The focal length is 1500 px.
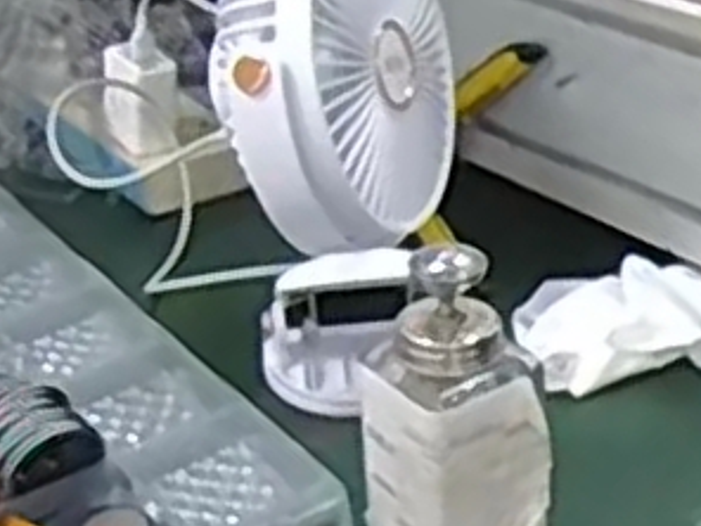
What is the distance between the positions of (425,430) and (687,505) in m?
0.130

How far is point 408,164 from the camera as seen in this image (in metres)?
0.677

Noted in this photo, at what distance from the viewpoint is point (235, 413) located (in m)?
0.618

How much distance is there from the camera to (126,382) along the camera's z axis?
649 millimetres

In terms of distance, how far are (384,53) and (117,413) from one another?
0.195 metres

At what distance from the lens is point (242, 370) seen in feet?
2.294

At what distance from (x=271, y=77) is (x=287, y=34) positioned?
1.8cm

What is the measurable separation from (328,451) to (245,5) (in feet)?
0.623

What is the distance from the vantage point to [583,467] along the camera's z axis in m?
0.618

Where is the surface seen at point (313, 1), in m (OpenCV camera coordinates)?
(-0.015, -0.105, 0.601)

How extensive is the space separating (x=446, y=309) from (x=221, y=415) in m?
0.129

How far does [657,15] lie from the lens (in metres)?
0.676

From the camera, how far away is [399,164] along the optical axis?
2.193 ft

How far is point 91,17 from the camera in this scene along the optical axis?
2.959 ft

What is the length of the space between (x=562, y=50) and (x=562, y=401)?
17.2cm

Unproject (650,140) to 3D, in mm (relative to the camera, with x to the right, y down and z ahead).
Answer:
(137, -56, 702)

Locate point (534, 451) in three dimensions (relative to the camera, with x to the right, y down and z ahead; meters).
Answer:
(0.066, 0.068, 0.546)

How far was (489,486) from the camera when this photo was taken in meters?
0.542
